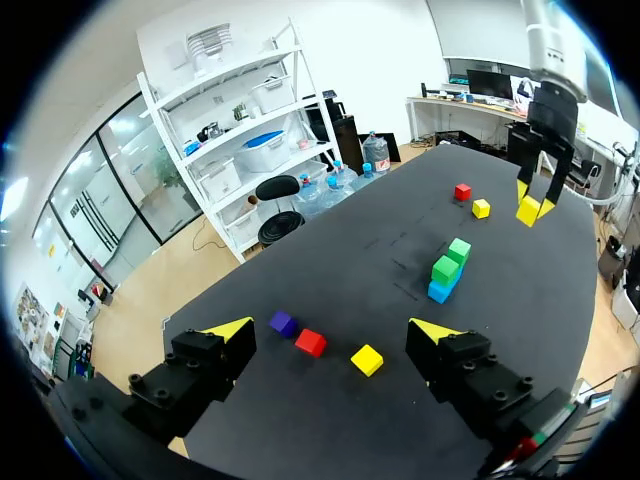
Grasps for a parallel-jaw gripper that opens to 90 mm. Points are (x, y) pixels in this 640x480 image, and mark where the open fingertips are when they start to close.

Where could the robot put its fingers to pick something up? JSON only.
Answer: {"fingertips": [[428, 281], [471, 259]]}

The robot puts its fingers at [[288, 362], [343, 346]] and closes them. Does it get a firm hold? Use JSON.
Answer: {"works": false, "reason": "slips"}

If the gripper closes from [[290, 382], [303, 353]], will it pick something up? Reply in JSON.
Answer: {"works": false, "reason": "finger_hits_object"}

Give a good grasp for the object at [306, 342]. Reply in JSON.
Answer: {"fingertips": [[287, 353], [341, 339]]}

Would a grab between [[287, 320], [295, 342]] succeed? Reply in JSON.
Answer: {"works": false, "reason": "finger_hits_object"}

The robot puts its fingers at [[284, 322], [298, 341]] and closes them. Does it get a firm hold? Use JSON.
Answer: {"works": false, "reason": "finger_hits_object"}

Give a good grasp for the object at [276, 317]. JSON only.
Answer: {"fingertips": [[269, 334], [302, 318]]}

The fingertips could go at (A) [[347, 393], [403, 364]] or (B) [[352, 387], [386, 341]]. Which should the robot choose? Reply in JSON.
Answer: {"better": "B", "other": "slips"}

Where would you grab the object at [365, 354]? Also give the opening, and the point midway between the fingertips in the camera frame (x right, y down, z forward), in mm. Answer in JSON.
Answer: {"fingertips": [[354, 375], [381, 349]], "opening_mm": 52, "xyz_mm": [52, 160, 250]}

